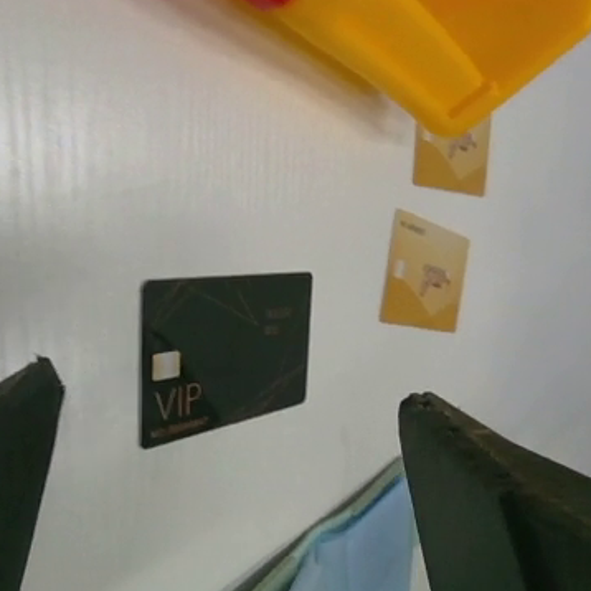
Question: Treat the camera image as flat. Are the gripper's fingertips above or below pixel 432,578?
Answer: above

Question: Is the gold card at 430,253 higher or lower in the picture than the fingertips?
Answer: higher

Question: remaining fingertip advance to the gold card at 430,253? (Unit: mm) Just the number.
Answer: 159

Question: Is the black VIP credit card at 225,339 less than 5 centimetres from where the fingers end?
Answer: no

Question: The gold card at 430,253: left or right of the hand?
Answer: right

